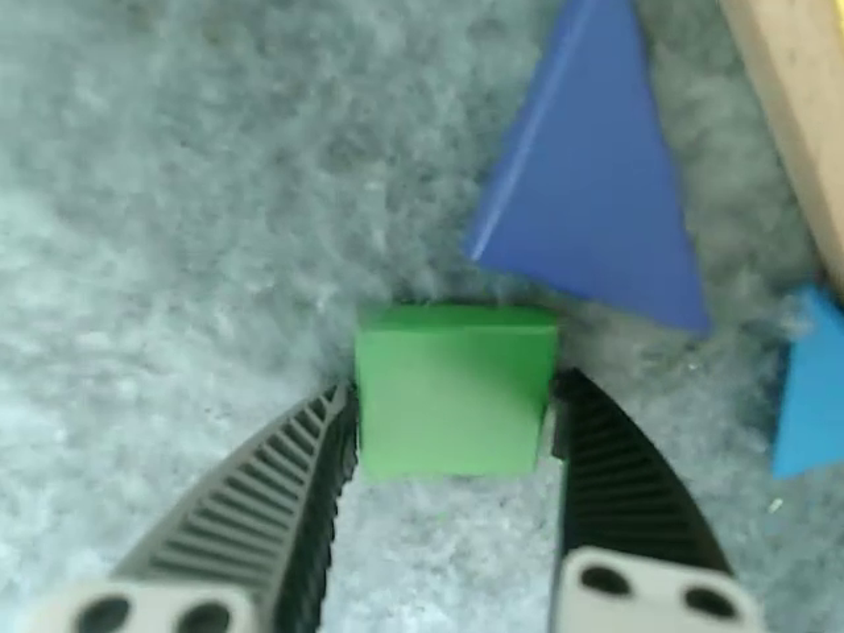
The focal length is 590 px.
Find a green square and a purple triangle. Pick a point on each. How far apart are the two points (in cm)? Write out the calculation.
Green square: at (454, 389), depth ≈ 11.0 cm
Purple triangle: at (592, 199), depth ≈ 9.5 cm
Offset across the image ≈ 3.8 cm
Depth offset = 11.0 − 9.5 = 1.5 cm
Total distance = √(offset across the image² + depth offset²) = √(3.8² + 1.5²) = 4.1 cm
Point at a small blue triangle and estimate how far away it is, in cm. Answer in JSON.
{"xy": [807, 394], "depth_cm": 11.7}
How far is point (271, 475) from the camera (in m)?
0.094
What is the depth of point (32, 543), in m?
0.131
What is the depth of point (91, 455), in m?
0.121
